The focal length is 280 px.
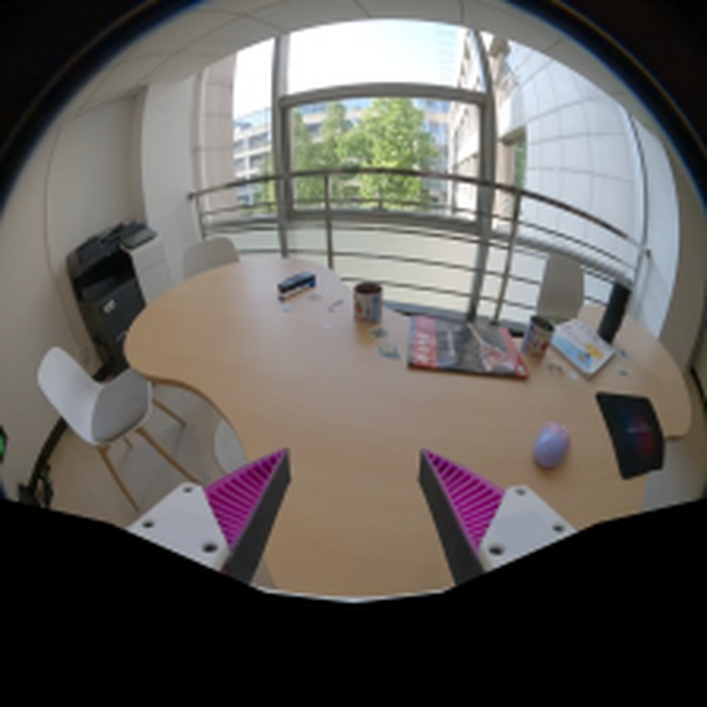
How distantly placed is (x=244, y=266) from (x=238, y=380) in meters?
0.762

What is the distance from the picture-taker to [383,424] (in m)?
0.446

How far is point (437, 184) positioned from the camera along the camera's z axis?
4.960 feet

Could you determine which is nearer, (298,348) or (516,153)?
(298,348)

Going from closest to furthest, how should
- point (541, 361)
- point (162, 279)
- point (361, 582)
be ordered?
point (361, 582), point (541, 361), point (162, 279)

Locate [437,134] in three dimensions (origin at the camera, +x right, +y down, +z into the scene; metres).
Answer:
(0.550, -1.445, 1.323)

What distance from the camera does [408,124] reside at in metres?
1.331

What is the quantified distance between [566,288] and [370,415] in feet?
4.885

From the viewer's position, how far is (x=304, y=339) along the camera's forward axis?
64.6 cm

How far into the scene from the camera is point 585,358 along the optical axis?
547 millimetres

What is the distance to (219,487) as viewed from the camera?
0.336 ft

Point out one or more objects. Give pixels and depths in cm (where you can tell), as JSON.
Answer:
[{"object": "white chair", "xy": [96, 405]}, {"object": "dark mouse mat", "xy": [632, 430]}, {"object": "small pale lilac mouse", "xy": [553, 449], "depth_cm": 33.3}, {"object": "colourful magazine", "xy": [468, 348], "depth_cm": 60.0}, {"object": "cup", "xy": [367, 304], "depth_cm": 66.2}, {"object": "light wooden table", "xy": [332, 396], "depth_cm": 49.9}]

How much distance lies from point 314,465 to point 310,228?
1928mm

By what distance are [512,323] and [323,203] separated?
5.511 feet

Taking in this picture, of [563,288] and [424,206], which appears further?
[424,206]

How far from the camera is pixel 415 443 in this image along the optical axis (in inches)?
16.24

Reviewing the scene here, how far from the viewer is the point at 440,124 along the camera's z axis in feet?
4.173

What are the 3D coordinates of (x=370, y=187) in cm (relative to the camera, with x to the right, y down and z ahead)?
(11.4, -111.8, 163.6)
